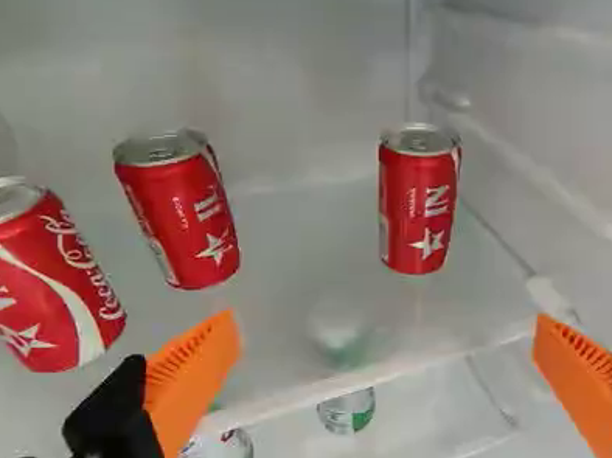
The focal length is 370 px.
[request] What's the additional depth of the shelf at (286,258) compared with point (196,258)? (in cm)
[reply] 6.4
[request] What's the additional depth of point (101,97) compared with point (224,221)? (in cm)
[reply] 8.7
[request] What's the additional depth of point (401,441) compared with point (41,354)? (in cm)
[reply] 10.6
[request] How far away does point (410,387) sit from the point where this was shot? (in cm)
[reply] 38.1
[request] How far into the scene is point (514,441), counting from the camera? (in cm)
[reply] 32.8
